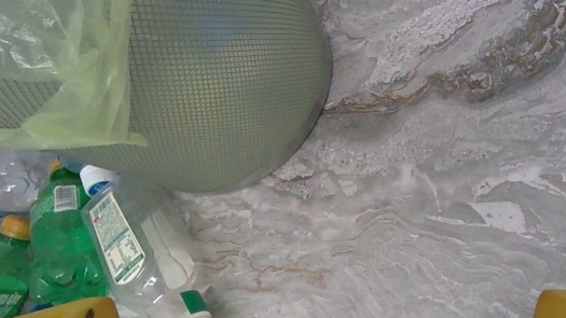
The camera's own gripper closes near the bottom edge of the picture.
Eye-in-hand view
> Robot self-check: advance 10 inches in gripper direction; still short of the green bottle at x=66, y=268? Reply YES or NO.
NO
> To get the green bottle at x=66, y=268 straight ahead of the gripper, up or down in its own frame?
down
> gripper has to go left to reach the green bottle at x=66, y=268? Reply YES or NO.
YES
